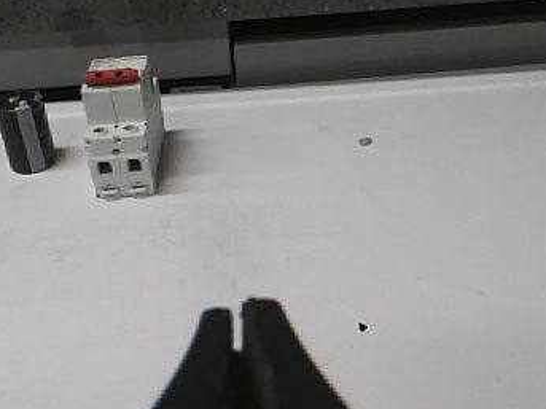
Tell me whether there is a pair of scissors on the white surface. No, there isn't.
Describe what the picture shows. A white circuit breaker with a red switch stands beside a small dark cylinder on a white surface marked with a couple of small specks, with dark gripper fingers at the bottom of the view.
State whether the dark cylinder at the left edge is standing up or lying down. Standing upright.
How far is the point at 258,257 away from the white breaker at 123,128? Around 11.2 centimeters.
